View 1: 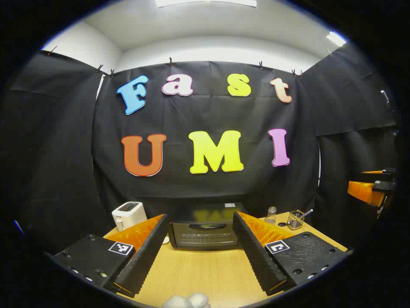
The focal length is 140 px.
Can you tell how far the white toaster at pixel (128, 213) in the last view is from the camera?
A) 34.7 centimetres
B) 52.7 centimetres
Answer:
B
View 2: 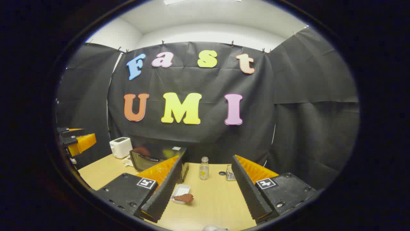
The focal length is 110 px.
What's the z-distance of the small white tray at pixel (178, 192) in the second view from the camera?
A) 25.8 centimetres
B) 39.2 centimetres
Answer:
B
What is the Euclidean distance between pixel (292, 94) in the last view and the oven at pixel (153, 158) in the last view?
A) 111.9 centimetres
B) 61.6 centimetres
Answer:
A
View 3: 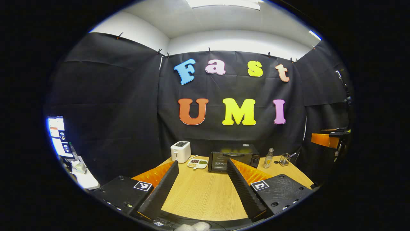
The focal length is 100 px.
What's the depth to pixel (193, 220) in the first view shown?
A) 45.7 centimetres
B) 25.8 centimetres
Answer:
A
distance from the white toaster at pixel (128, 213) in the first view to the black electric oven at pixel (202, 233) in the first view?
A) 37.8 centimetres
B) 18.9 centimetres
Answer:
A
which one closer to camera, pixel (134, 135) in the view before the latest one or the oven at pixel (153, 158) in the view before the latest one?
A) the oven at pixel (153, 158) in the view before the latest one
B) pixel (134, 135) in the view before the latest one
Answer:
A
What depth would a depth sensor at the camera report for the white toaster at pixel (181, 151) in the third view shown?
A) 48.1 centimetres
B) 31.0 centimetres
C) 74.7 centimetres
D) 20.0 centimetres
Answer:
C
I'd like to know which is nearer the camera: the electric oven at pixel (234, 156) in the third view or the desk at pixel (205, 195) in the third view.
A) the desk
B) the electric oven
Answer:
A
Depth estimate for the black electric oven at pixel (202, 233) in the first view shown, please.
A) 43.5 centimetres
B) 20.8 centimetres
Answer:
A
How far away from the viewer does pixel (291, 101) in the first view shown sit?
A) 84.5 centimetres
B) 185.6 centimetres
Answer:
A
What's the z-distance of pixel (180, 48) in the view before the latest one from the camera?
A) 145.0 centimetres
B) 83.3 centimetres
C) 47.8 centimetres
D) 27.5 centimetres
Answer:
B
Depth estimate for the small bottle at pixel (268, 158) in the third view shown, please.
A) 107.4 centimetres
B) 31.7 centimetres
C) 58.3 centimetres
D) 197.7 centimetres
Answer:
C
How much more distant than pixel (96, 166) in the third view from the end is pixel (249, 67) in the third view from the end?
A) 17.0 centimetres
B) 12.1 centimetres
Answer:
A
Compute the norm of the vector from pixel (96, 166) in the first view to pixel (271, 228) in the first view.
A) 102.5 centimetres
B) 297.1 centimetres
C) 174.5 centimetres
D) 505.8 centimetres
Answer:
A
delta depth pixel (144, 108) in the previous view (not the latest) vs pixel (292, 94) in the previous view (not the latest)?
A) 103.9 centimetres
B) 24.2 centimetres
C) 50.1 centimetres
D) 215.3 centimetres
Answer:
B
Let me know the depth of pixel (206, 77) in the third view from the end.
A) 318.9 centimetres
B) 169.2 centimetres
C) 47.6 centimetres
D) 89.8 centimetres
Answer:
D
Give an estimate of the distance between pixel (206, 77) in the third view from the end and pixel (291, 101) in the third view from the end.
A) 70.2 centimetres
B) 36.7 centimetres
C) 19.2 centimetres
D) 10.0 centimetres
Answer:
A
